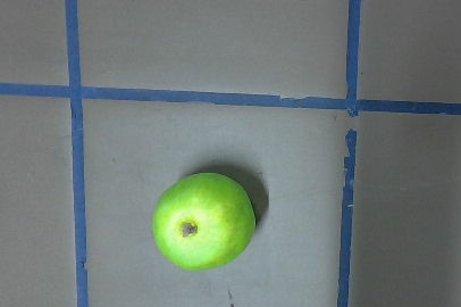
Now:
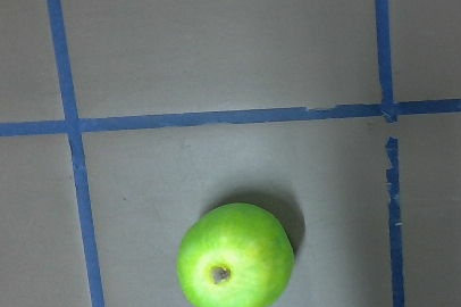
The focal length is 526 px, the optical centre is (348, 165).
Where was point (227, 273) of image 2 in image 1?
[195, 228]
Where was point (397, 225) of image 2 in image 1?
[349, 207]
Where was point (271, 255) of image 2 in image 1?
[234, 217]
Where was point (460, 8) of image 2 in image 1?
[420, 24]
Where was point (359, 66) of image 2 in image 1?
[328, 65]
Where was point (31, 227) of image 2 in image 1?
[29, 176]
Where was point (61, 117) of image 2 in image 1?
[66, 83]
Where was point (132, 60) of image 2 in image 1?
[132, 40]
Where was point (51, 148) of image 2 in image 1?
[54, 109]
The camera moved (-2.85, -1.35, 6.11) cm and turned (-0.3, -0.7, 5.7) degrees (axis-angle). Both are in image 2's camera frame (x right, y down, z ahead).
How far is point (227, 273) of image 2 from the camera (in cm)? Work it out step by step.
Same point in image 1: (195, 228)
Lens distortion: small
With the camera's turn undone = (195, 228) rotated by (0.3, 0.7, -5.7) degrees = (209, 240)
Shift in y = 240 - 273 = -33 px
Pixels from centre = 240 - 165 = 75 px
Depth = (focal length * move down - pixels from centre * move ahead) / shift = (526 * (-1.35) - 75 * 6.11) / (-33) = (-710.1 - 458.25) / (-33) = -1168.35 / (-33) = 35.4 cm
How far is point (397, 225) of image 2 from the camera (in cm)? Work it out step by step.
Same point in image 1: (349, 207)
Lens distortion: small
With the camera's turn undone = (349, 207) rotated by (0.3, 0.7, -5.7) degrees = (359, 204)
Shift in x = 359 - 397 = -38 px
Pixels from centre = 359 - 348 = 11 px
Depth = (focal length * move right - pixels from centre * move ahead) / shift = (526 * (-2.85) - 11 * 6.11) / (-38) = (-1499.1 - 67.21) / (-38) = -1566.31 / (-38) = 41.2 cm
